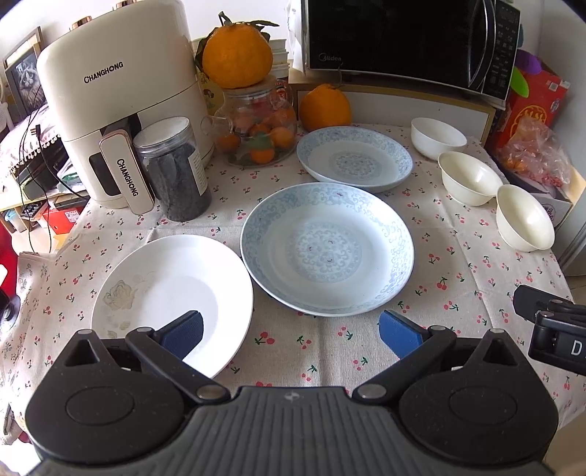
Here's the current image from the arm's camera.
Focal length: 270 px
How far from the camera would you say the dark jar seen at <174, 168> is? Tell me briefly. Looks like 28.4 cm.
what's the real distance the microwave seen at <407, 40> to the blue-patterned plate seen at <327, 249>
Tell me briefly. About 42.1 cm, straight-line.
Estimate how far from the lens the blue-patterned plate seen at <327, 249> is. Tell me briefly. Approximately 29.3 cm.
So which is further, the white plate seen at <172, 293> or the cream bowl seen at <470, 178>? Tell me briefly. The cream bowl is more distant.
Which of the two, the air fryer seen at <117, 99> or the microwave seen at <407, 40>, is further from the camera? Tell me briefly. It's the microwave.
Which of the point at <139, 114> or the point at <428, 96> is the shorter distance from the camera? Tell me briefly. The point at <139, 114> is nearer.
